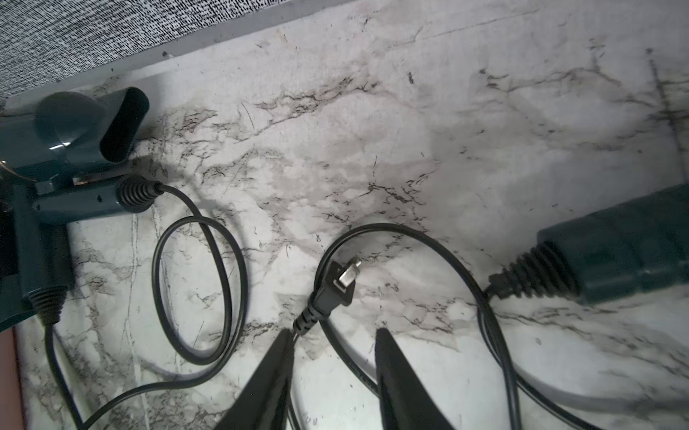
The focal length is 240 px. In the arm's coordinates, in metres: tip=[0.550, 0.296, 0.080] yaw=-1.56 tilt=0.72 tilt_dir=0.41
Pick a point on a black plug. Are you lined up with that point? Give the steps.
Black plug: pixel (333, 293)
Where the gripper would land if lowered vertically: (368, 313)
Offset right in the image ≈ -0.014 m
Offset up in the image ≈ 0.013 m
Image right, in the arm's axes = (cos(yaw), sin(yaw)) = (cos(-1.56), sin(-1.56)) = (0.011, -1.000)
Image up, in the arm's axes = (-sin(yaw), cos(yaw)) = (1.000, 0.011)
Move = offset right × image right + offset up × image up = -0.014 × (0.011, -1.000) + 0.013 × (1.000, 0.011) = (0.013, 0.014) m
New position = tip + move = (0.550, 0.296) + (0.013, 0.014) = (0.563, 0.310) m
Distance to move = √(0.013² + 0.014²) = 0.019 m
Lined up (within 0.02 m)? 0.019 < 0.02, so yes
